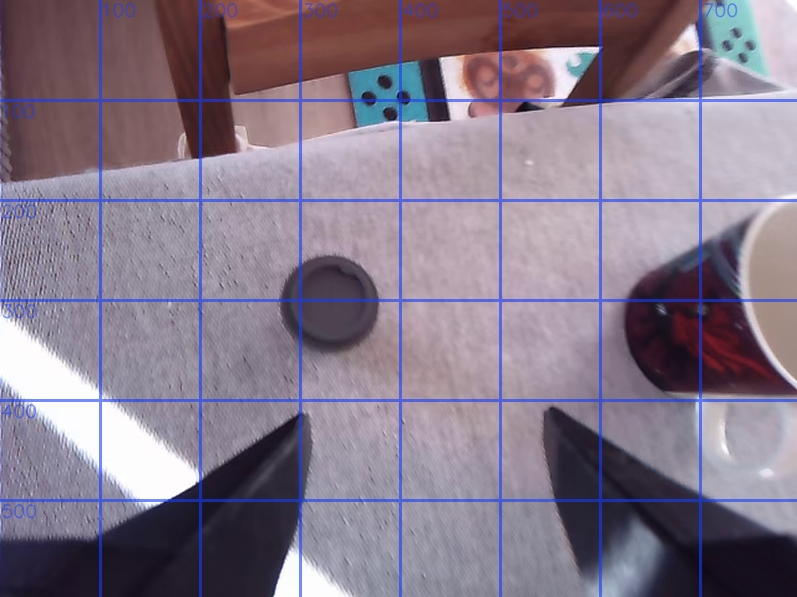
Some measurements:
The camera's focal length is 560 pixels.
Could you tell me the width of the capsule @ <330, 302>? ~3.4 cm
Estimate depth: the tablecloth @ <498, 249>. ~26.4 cm
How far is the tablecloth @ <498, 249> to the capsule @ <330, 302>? ~10.0 cm
